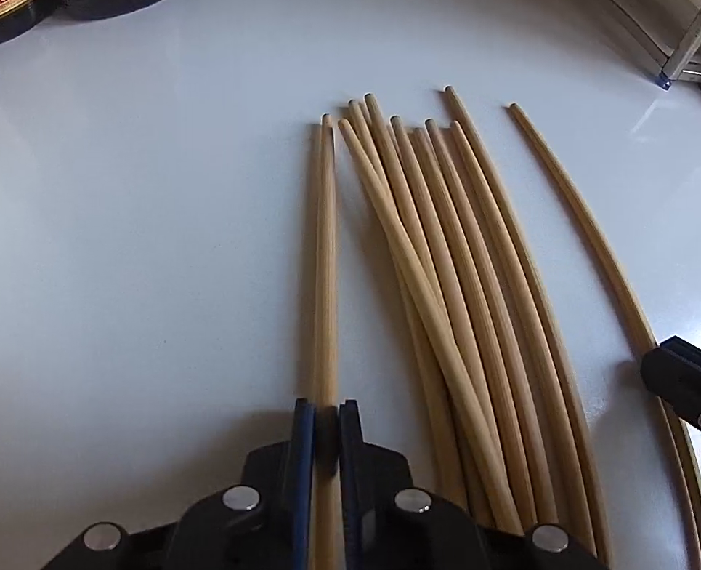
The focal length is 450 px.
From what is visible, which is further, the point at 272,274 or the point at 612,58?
the point at 612,58

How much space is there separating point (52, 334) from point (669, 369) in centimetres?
22.1

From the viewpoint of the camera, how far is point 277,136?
0.173 metres

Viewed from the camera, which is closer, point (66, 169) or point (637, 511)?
point (637, 511)

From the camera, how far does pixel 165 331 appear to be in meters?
0.135

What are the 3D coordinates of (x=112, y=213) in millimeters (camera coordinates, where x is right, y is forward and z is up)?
(-91, 151, 28)

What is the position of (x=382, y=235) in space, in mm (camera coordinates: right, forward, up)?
(11, 157, 17)

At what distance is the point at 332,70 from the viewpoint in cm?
19.3

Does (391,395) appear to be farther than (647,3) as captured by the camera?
No

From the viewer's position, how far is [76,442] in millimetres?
117

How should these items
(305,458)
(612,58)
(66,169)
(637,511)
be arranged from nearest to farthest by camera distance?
(305,458)
(637,511)
(66,169)
(612,58)

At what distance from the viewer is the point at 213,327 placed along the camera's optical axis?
0.138m

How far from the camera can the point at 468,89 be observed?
19.7 cm

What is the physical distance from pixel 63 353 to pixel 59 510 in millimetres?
54

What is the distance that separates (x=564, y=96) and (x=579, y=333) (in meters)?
0.136

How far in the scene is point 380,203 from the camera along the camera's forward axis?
0.505 ft

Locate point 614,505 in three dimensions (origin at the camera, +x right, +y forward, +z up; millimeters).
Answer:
(96, 124, -77)

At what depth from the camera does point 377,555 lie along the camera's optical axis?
0.215ft

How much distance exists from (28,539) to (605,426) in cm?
20.4

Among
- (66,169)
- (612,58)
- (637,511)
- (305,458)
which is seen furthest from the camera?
(612,58)

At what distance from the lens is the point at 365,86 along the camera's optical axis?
7.48 inches

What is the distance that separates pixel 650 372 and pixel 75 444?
20.4 centimetres

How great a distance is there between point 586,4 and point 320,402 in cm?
35.9
